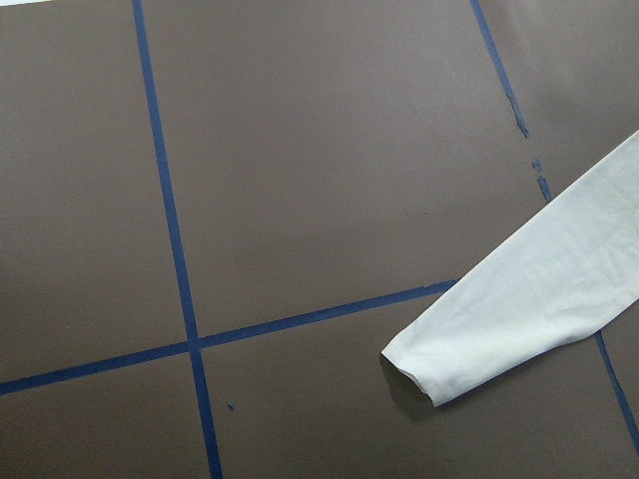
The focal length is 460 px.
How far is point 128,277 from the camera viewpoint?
0.44 metres

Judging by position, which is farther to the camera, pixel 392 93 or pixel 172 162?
pixel 392 93

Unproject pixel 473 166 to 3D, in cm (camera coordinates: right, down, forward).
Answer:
(17.0, -8.4, 51.5)

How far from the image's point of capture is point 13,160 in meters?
0.45

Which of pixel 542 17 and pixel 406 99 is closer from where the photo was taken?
pixel 406 99

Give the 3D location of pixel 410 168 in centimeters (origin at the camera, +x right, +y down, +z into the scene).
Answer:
(9.9, -8.1, 50.5)

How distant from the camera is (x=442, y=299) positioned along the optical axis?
18.44 inches

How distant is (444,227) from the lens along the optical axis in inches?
19.34

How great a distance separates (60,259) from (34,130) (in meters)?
0.14

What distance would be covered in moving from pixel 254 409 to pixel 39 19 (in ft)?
1.54

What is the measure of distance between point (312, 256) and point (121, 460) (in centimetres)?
24.7

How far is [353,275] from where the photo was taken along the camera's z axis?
0.47m

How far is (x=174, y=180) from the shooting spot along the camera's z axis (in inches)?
18.45

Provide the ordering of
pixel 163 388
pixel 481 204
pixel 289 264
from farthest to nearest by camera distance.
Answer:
pixel 481 204
pixel 289 264
pixel 163 388

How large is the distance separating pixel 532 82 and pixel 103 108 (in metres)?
0.49

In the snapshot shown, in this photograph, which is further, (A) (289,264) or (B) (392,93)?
(B) (392,93)

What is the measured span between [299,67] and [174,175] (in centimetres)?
18.5

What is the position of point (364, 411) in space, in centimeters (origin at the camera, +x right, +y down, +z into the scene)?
(4.2, 15.8, 43.3)

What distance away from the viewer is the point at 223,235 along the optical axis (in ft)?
1.51

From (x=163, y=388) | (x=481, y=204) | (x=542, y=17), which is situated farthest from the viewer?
(x=542, y=17)

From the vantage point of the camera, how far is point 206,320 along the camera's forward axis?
437 millimetres

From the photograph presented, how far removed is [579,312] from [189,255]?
0.40 metres

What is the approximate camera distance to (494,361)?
45.1cm
